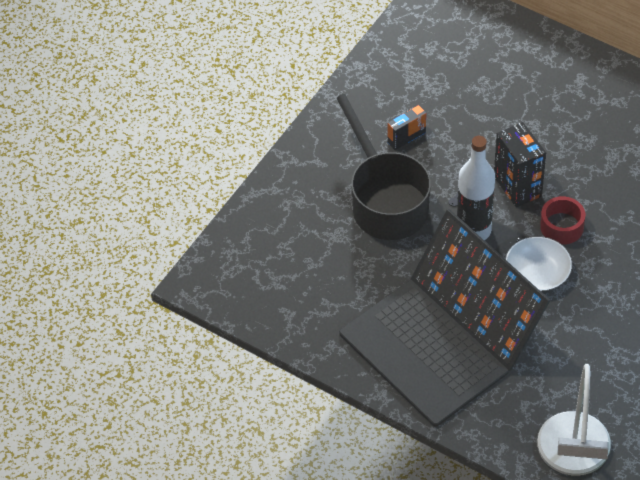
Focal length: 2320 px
[INFO] the box @ (406, 127) length estimate: 0.1 m
[INFO] grip width for the roll of tape: 0.1 m
